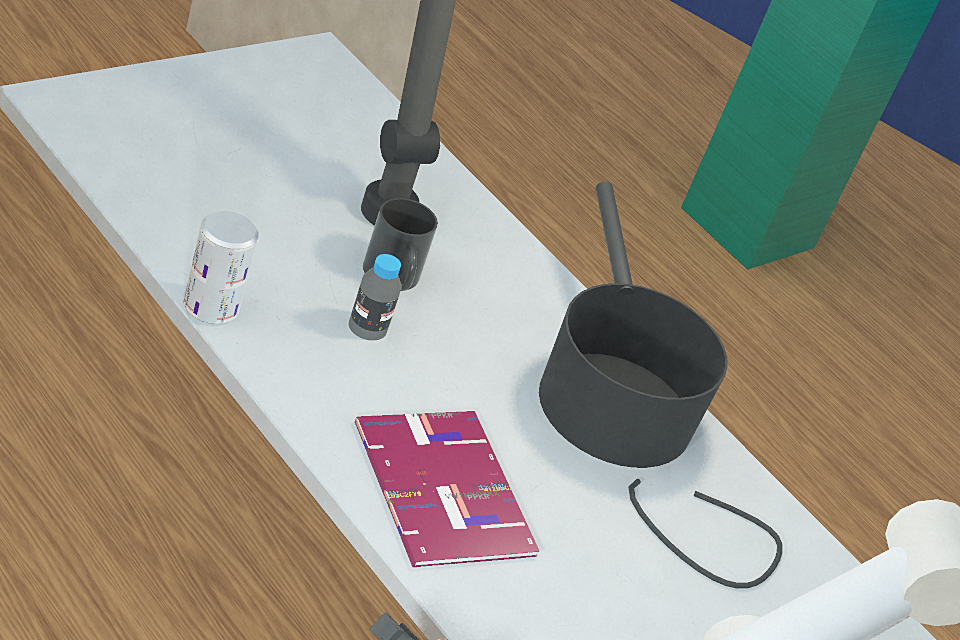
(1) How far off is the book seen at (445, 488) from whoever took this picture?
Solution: 2.0 m
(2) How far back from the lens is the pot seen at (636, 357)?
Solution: 2.3 m
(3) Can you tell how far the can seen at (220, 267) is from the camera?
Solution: 2.1 m
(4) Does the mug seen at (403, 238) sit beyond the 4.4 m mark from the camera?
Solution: no
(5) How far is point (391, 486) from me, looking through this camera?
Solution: 2.0 m
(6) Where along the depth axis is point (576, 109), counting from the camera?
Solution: 4.0 m
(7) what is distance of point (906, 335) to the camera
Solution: 3.7 m
